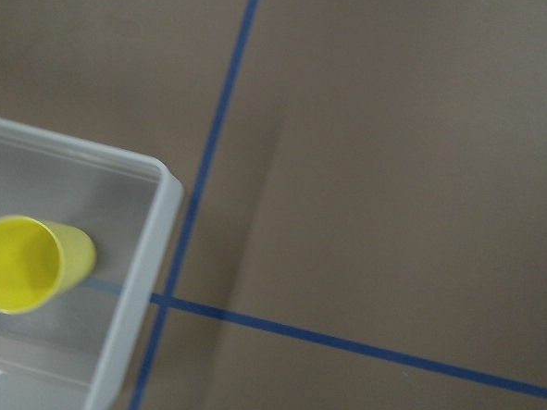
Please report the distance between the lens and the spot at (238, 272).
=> About 40.8 cm
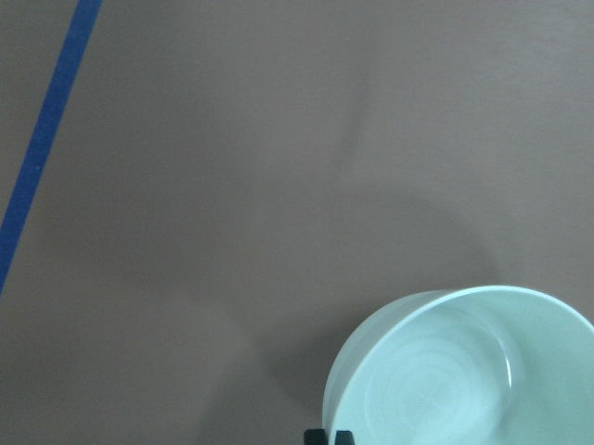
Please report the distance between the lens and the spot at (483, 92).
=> About 20.2 cm
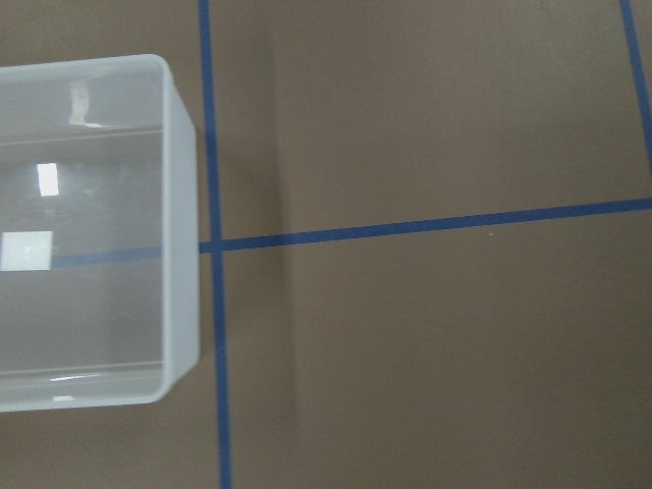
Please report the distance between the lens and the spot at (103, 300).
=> About 41.4 cm
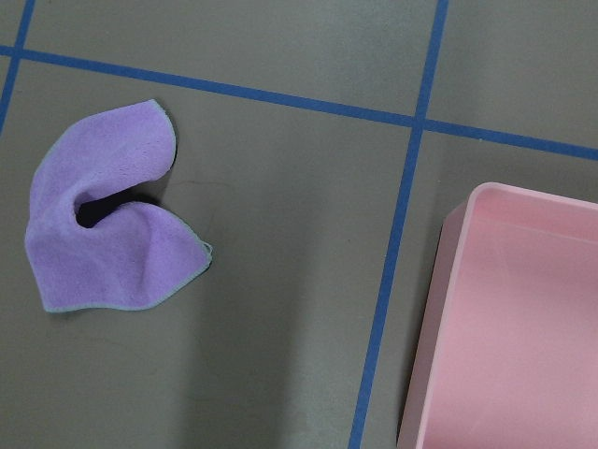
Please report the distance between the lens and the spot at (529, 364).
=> About 37.1 cm
